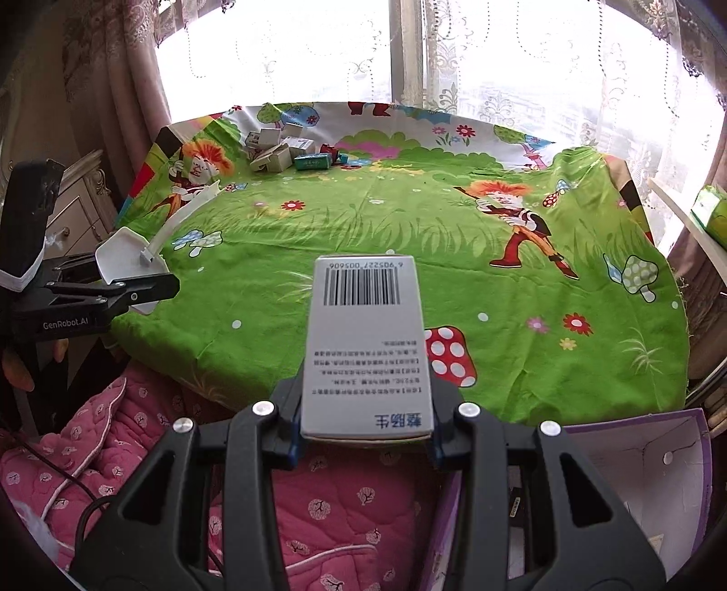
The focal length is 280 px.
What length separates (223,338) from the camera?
231 mm

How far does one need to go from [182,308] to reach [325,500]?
24.0 cm

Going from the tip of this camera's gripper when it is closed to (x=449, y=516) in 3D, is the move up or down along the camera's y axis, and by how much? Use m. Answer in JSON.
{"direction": "down", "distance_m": 0.104}

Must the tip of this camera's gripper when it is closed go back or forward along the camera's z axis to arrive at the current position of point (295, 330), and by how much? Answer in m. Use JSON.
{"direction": "forward", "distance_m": 0.108}

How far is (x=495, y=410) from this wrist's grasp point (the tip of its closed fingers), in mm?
115

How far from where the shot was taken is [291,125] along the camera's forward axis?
1.790ft

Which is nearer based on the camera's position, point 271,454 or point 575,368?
point 271,454

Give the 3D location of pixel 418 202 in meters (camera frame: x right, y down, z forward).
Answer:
(0.074, -0.117, 0.394)

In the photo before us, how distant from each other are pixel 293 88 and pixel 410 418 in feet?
2.619

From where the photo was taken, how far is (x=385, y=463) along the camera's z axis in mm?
199

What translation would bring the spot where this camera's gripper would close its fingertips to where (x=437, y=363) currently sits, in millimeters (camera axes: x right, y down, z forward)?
(54, 27, 80)

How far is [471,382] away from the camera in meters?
0.194

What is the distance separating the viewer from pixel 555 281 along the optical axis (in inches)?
10.36

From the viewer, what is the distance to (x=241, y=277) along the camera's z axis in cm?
29.2

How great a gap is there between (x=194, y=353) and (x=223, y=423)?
18.6cm

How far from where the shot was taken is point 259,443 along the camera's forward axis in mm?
64

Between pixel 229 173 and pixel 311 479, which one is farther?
pixel 229 173

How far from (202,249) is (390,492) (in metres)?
0.355

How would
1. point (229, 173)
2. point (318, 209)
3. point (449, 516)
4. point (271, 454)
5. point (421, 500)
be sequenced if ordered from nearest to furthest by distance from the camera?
point (271, 454), point (449, 516), point (421, 500), point (318, 209), point (229, 173)

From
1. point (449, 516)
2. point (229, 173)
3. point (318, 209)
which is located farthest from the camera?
point (229, 173)

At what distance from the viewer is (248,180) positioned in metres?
0.512

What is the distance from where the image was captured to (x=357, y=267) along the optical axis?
0.105 m

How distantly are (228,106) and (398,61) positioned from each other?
49.5 cm

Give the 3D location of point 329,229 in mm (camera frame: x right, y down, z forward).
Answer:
(-48, -68, 348)

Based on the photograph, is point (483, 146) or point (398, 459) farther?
point (483, 146)

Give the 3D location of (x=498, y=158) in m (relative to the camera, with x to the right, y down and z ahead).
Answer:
(0.277, -0.264, 0.508)

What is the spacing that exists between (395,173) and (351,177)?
8.0 centimetres
